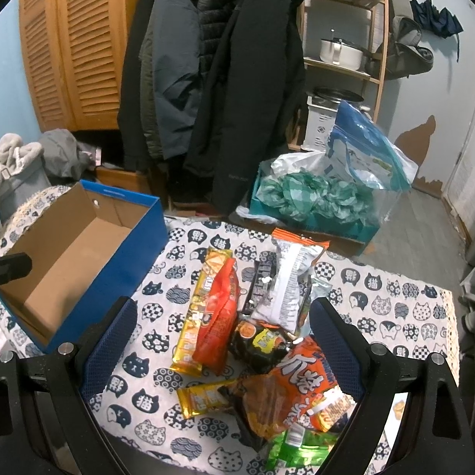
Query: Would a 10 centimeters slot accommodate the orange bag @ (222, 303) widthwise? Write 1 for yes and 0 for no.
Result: 1
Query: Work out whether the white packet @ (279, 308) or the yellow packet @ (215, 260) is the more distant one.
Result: the yellow packet
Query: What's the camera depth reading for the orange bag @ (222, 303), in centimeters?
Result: 28.8 centimeters
